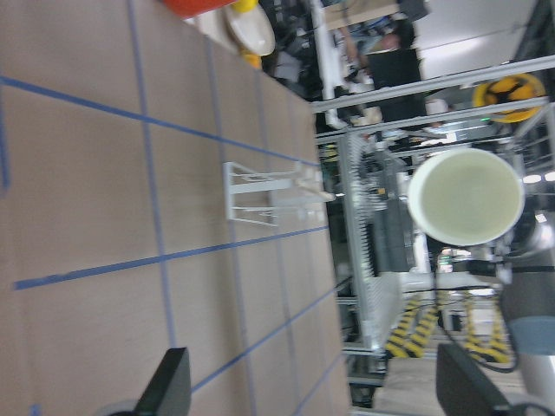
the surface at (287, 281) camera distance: 33.5 in.
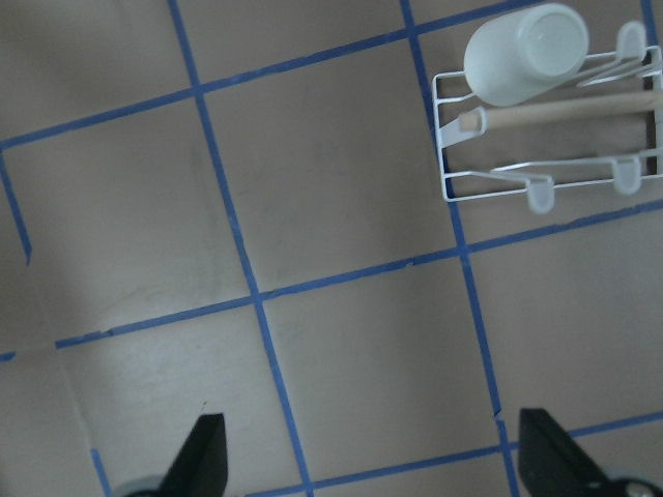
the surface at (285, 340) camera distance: 21.7 in.
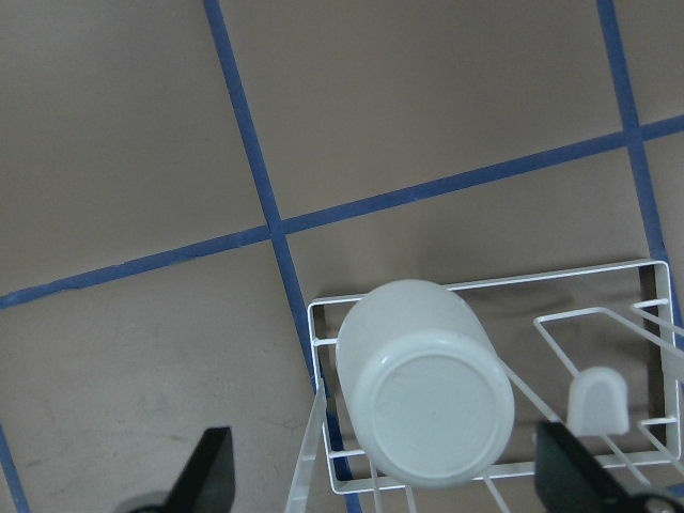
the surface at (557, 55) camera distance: 12.1 in.
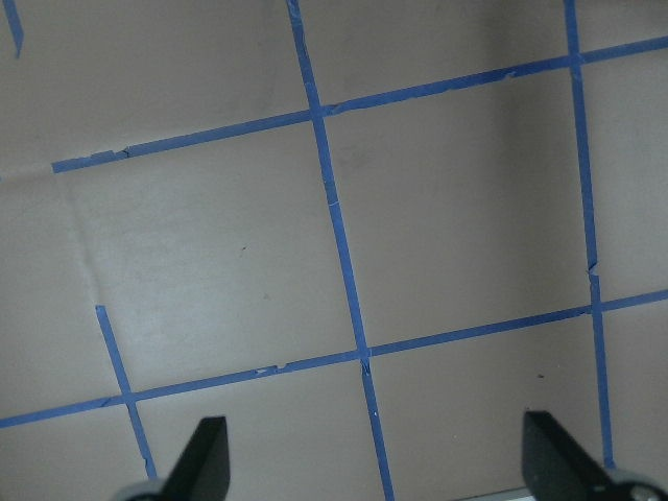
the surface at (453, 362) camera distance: 19.5 in.
